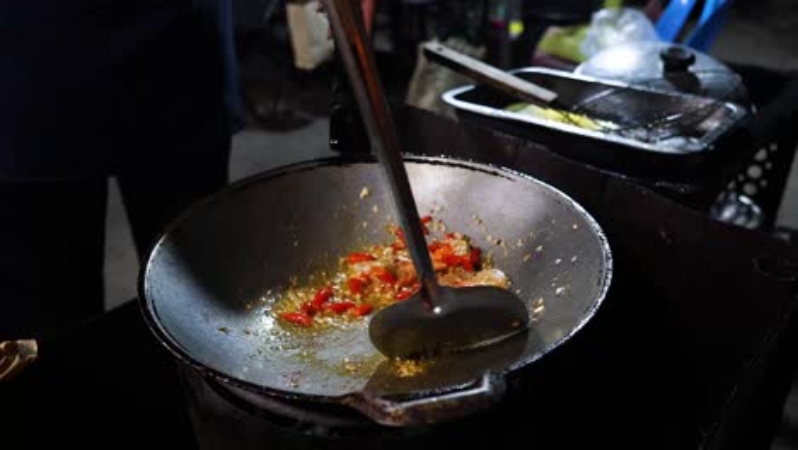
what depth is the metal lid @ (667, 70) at about 4.5 ft
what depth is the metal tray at about 4.0 ft
